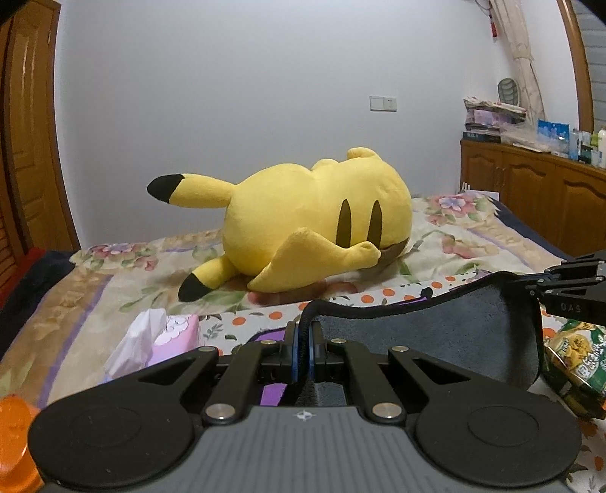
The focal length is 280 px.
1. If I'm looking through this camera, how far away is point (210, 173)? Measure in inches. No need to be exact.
around 57 in
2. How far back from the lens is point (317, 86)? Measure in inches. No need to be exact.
around 53 in
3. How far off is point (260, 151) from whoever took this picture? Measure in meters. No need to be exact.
around 1.46 m
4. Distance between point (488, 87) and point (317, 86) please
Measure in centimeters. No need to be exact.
around 132 cm
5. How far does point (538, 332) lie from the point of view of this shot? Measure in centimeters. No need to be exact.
around 21 cm
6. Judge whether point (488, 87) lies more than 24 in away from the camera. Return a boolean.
true
